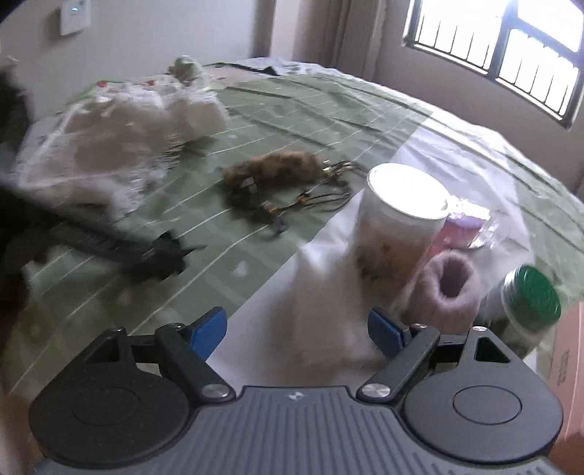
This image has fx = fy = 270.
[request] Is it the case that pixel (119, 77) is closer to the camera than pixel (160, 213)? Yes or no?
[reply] no
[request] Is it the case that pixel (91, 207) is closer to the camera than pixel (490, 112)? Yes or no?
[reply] yes
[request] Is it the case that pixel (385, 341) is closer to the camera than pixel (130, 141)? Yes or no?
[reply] yes
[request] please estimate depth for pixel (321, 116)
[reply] The camera is 57 centimetres from pixel (321, 116).
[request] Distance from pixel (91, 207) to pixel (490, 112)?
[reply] ~215 centimetres
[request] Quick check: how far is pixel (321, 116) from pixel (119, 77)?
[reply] They're about 104 centimetres apart.
